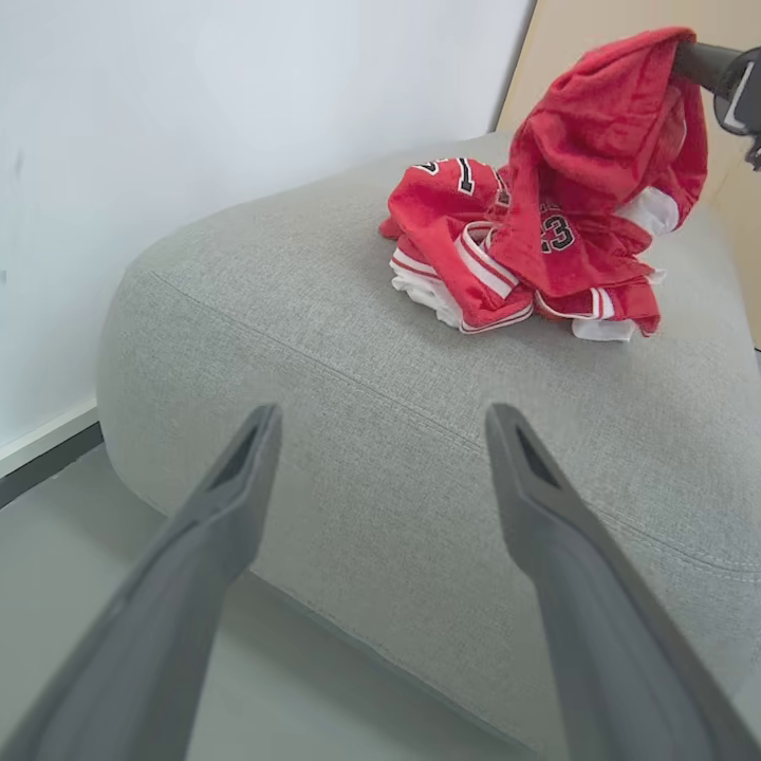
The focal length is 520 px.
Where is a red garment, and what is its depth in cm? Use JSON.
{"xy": [600, 138], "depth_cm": 31.1}
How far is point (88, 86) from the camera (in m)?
0.409
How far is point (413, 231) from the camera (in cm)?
34.8
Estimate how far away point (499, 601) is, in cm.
32.1
